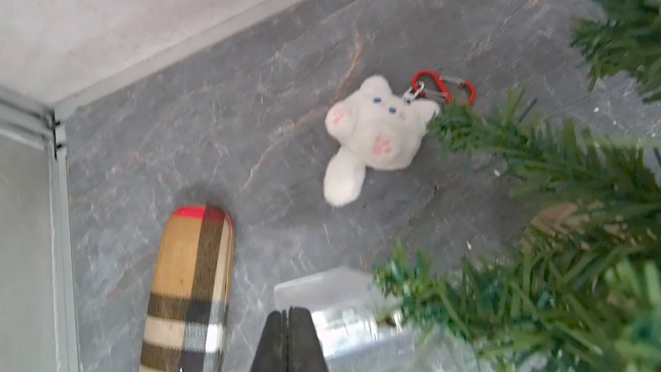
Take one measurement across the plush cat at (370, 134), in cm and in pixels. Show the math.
Physical span ≈ 9.9 cm
Opposite edges: (330, 203), (395, 93)
Span in pixels = √((395 − 330)² + (203 − 93)²) = 128 px
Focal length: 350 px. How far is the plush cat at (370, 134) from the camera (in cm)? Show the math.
Distance from the camera = focal length × physical span ÷ span in pixels = 350 × 9.9 ÷ 128 = 27.1 cm
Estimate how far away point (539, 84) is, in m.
0.28
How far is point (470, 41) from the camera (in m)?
0.31
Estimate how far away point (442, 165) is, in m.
0.28
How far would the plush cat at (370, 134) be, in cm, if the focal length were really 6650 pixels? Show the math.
Distance from the camera = focal length × physical span ÷ span in pixels = 6650 × 9.9 ÷ 128 = 514.3 cm
